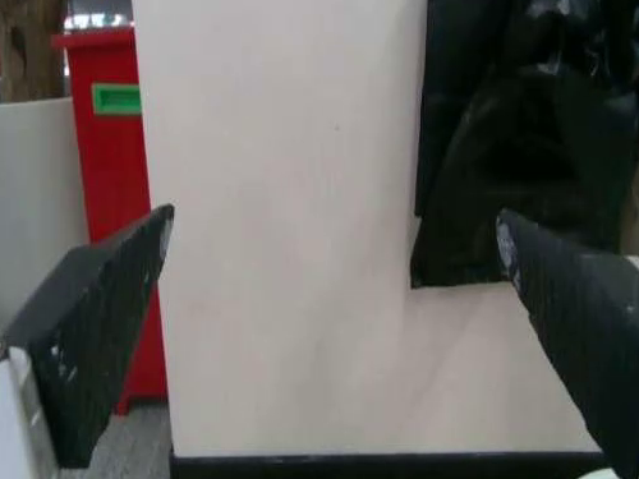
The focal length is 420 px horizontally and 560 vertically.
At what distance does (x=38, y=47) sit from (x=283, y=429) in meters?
0.76

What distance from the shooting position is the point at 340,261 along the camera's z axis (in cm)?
63.8

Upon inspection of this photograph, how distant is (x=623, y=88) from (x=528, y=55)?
12.3 cm

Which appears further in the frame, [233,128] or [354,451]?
[354,451]

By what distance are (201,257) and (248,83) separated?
210 millimetres

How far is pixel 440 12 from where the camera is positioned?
0.51 m

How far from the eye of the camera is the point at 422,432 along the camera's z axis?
0.74 metres

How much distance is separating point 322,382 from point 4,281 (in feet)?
2.10

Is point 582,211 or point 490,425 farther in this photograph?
point 490,425

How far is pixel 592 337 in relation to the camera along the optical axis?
9.4 centimetres

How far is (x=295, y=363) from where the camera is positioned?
687mm

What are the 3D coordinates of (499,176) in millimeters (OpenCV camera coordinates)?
(238, -63, 556)

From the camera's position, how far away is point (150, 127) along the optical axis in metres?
0.56

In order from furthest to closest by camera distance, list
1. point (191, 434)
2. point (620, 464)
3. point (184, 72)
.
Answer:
point (191, 434)
point (184, 72)
point (620, 464)

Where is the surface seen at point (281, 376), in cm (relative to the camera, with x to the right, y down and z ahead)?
(-6.3, 17.0, 69.3)

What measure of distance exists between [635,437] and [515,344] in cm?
67.5

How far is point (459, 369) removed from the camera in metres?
0.71

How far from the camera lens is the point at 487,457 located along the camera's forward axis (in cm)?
76.6

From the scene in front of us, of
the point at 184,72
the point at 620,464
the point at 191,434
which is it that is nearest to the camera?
the point at 620,464

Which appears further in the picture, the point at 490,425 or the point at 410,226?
the point at 490,425

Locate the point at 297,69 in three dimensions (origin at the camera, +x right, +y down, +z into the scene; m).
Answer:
(-0.030, -0.173, 0.553)

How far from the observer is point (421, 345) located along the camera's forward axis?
690 millimetres

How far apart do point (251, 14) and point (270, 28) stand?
0.092 feet
